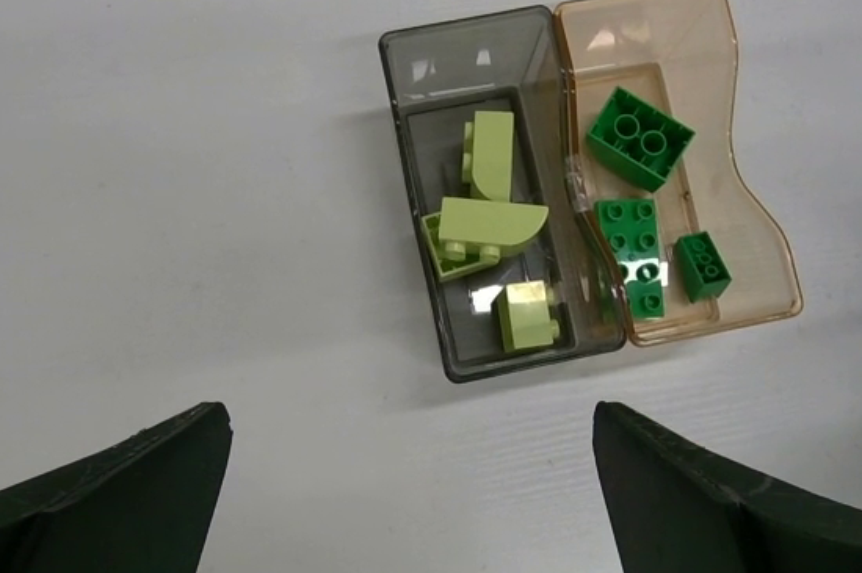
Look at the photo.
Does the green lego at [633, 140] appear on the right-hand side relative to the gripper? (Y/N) Y
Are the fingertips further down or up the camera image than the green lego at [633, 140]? down
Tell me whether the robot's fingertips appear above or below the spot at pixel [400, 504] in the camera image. above
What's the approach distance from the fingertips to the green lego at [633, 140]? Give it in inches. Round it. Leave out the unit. 8
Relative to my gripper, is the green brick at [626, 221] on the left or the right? right
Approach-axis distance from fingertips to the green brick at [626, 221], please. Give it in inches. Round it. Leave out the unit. 7
